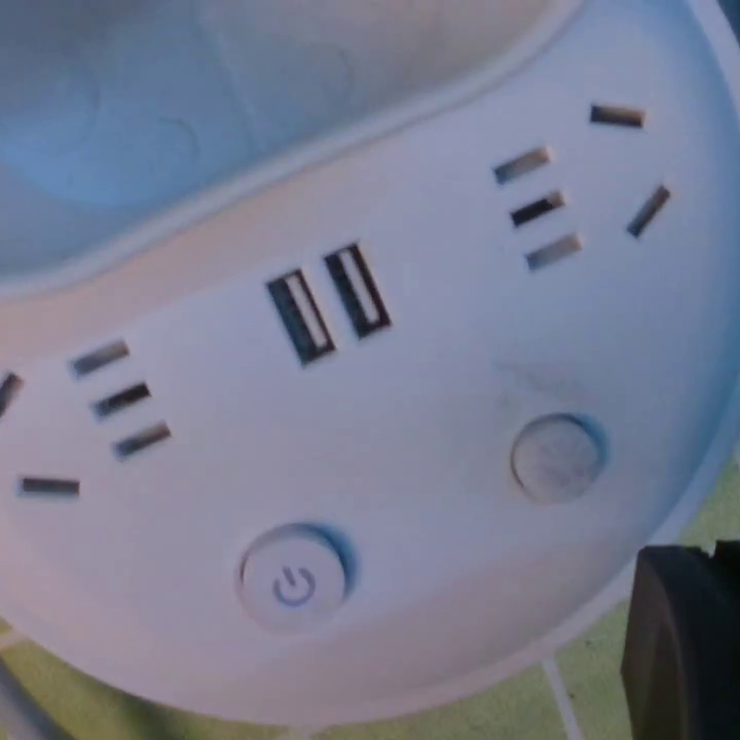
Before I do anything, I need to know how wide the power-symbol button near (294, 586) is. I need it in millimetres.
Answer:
16 mm
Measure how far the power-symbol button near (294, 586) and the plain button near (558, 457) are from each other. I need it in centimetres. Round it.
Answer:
4 cm
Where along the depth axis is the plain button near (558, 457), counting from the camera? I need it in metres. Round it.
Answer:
0.14 m
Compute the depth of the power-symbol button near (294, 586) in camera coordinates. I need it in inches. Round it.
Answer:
5 in
